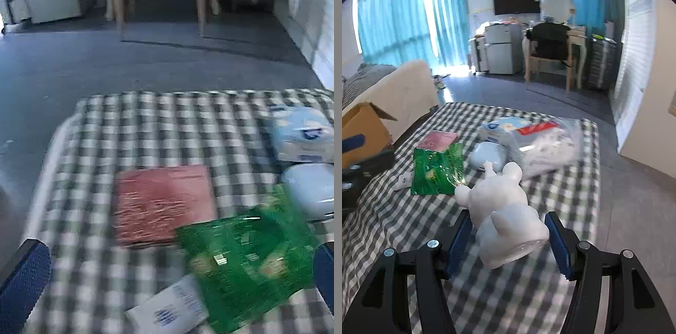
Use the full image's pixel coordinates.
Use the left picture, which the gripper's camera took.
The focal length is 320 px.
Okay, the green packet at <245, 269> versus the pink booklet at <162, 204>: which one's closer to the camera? That would be the green packet.
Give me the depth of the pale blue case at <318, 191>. It's about 210 mm away.
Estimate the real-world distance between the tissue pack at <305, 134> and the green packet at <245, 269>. About 114 mm apart.
